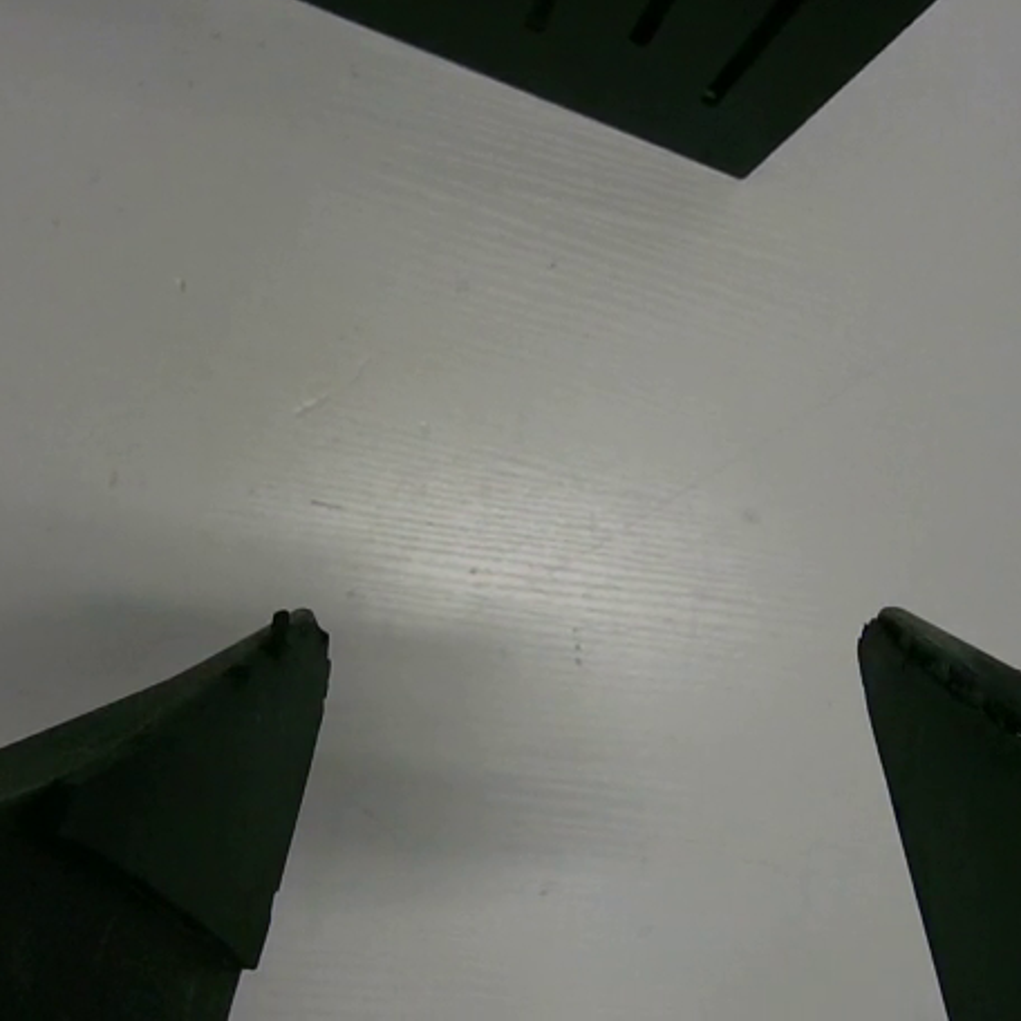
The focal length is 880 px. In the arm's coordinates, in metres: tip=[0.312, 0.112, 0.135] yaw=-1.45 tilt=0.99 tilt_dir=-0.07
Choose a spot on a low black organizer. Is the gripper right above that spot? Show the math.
Low black organizer: at (697, 48)
Going straight down, the gripper lands at: (469, 613)
Error right in the image ≈ 0.059 m
Error up in the image ≈ 0.170 m
Image right, in the arm's axes = (cos(yaw), sin(yaw)) = (cos(-1.45), sin(-1.45)) = (0.121, -0.993)
Image up, in the arm's axes = (-sin(yaw), cos(yaw)) = (0.993, 0.121)
Move = error right × image right + error up × image up = 0.059 × (0.121, -0.993) + 0.170 × (0.993, 0.121) = (0.176, -0.038) m
Goal = tip + move = (0.312, 0.112) + (0.176, -0.038) = (0.488, 0.074) m
Distance to move = √(0.176² + (-0.038)²) = 0.180 m
Lined up (within 0.02 m)? 0.180 ≥ 0.02, so no
